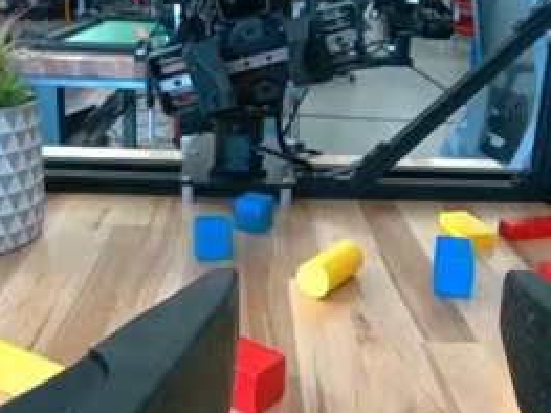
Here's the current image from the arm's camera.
depth order pixel (271,370) vs pixel (244,126) - farther: pixel (244,126)
distance from camera to pixel (153,170): 81.9 cm
distance from pixel (271,370) to pixel (244,126): 39.5 cm
less depth (pixel (332,296) vs pixel (105,45)): pixel (332,296)
pixel (93,225) depth value: 68.2 cm
